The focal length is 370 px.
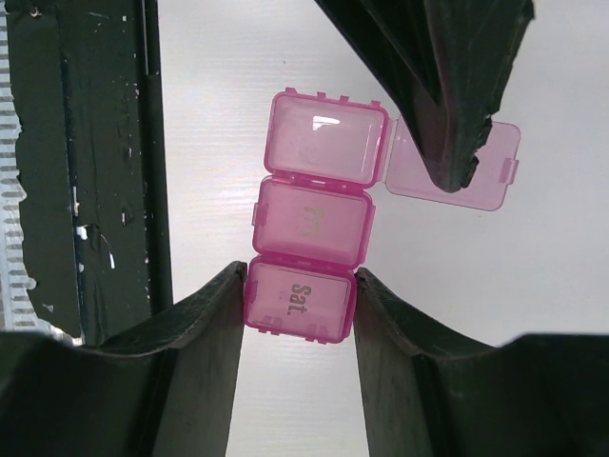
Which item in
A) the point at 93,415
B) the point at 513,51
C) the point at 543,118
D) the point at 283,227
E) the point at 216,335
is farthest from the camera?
the point at 543,118

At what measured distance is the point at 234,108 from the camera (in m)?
0.300

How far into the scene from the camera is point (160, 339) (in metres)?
0.073

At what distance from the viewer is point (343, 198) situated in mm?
123

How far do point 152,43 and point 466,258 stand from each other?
310 mm

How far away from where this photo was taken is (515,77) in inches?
11.55

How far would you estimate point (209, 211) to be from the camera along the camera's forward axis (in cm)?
30.7

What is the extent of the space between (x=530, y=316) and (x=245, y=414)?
25.6 centimetres

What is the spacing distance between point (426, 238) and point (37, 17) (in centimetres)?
35.8

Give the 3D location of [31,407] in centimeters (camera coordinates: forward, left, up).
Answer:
(3.8, 2.8, -1.9)

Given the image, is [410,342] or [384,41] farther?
[384,41]

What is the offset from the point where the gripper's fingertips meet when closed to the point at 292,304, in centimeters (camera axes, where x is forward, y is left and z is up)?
(-1.7, 0.2, -0.9)

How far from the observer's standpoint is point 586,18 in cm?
28.9

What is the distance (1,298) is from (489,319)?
413 millimetres

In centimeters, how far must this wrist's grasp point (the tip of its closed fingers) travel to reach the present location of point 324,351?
18.8

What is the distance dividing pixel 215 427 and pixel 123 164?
0.265m

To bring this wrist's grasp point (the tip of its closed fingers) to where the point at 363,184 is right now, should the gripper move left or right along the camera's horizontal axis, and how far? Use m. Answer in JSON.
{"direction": "right", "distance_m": 0.021}

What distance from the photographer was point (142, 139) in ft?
0.998

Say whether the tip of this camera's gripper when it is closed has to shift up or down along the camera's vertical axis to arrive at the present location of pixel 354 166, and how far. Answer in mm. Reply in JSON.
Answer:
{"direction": "up", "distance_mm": 38}

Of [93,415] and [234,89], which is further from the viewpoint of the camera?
[234,89]

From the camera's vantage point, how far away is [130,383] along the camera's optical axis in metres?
0.051

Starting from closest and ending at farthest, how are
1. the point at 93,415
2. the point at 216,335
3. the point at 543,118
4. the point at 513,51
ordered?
the point at 93,415, the point at 513,51, the point at 216,335, the point at 543,118

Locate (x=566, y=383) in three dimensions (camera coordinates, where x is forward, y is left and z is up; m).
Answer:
(0.031, -0.022, -0.013)

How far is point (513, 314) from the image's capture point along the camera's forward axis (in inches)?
12.17

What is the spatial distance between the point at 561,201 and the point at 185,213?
1.013 feet

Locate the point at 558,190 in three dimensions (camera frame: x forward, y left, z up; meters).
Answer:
(0.300, -0.205, 0.030)

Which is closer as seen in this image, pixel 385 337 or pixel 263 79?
pixel 385 337
